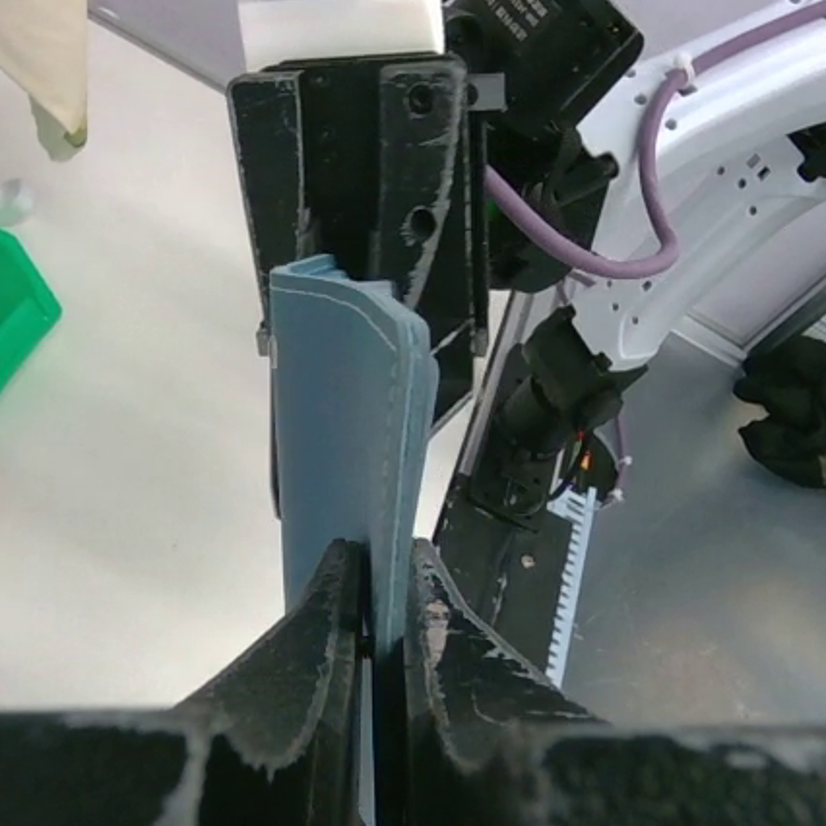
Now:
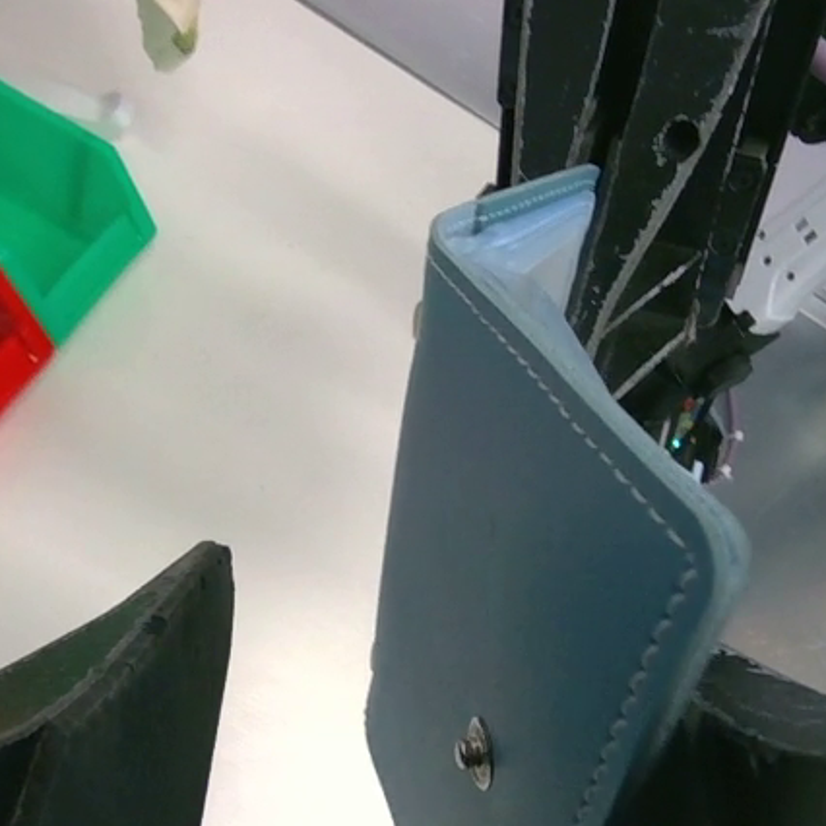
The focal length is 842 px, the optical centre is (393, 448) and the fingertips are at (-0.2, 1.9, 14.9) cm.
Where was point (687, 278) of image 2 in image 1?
[458, 343]
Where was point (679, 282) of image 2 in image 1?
[451, 347]
